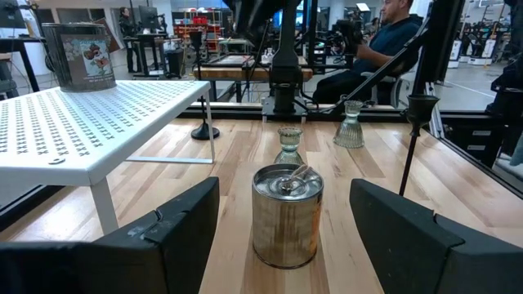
[request] 100 millimeters of clearance, enough for the lidded metal tin? Format: JSON
[reply] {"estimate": true}
[request] How far into the scene is the lidded metal tin, counting from the camera? Measure in millimeters. A rough figure will do. Format: JSON
[reply] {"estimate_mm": 261}
[request] how big is the lidded metal tin lengthwise
Measure in millimeters. A rough figure will do. Format: JSON
[reply] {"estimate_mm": 112}
